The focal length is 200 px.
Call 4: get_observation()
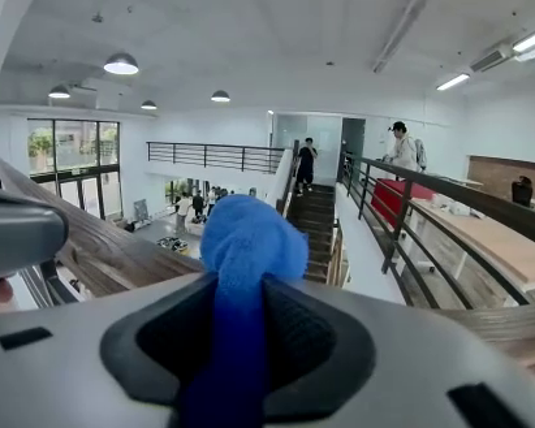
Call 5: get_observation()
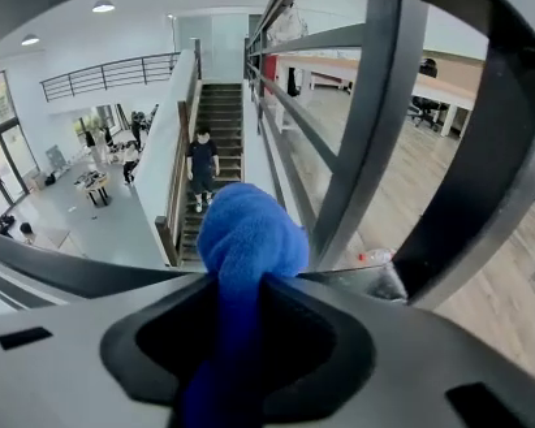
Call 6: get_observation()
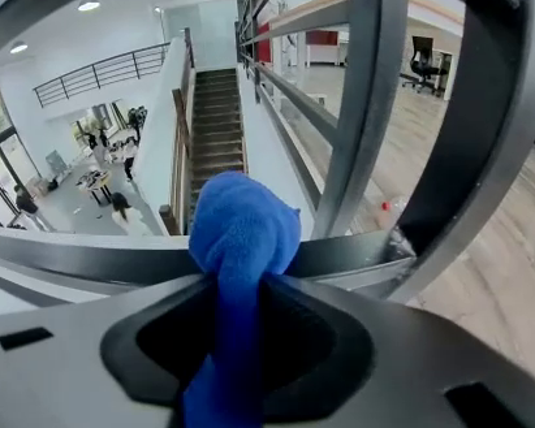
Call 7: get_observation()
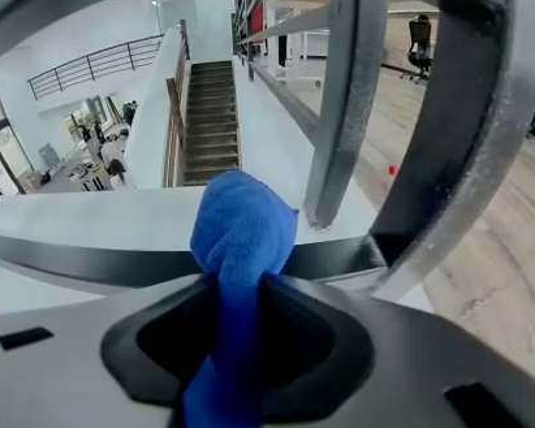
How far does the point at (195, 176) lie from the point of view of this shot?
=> about 12.1 ft
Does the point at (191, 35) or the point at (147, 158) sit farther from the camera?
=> the point at (191, 35)
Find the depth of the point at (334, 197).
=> about 1.0 ft
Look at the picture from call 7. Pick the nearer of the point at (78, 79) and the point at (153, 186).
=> the point at (153, 186)
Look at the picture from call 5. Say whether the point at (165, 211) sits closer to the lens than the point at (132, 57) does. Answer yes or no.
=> yes
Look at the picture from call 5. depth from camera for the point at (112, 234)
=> about 12.6 ft
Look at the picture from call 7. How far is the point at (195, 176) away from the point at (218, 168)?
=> about 1.6 ft
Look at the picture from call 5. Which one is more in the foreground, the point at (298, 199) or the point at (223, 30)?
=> the point at (298, 199)
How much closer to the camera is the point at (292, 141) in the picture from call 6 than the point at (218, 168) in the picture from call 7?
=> 10.4 ft
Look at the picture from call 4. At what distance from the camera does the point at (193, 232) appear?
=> about 24.8 ft
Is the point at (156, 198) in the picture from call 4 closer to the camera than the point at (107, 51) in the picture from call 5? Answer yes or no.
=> no
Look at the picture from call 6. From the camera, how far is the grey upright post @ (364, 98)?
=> about 0.6 ft
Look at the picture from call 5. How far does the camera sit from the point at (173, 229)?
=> about 11.1 ft
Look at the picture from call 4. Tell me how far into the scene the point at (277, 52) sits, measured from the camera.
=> about 13.2 ft
